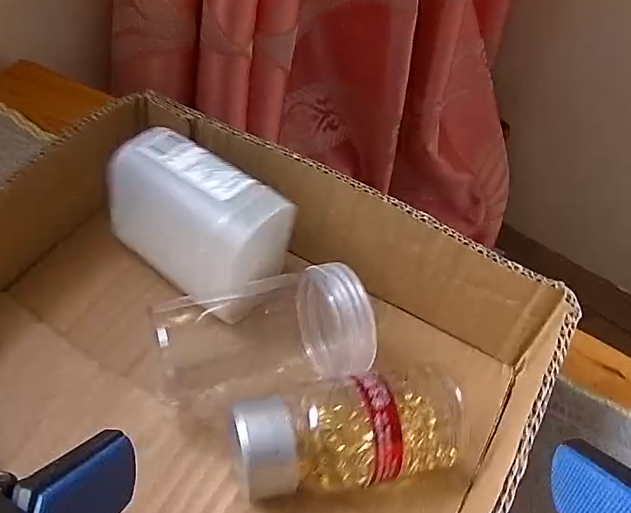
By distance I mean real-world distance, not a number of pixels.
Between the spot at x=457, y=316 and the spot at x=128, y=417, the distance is 0.167 meters.
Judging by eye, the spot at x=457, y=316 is 0.321 meters from the camera.
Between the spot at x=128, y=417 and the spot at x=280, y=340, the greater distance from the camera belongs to the spot at x=280, y=340.
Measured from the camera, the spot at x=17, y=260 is 0.304 meters away.
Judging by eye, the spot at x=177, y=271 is 0.304 meters from the camera.
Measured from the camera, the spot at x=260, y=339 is 0.308 meters away.
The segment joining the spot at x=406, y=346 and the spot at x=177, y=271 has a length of 0.120 meters.
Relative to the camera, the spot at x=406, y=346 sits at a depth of 0.324 meters.
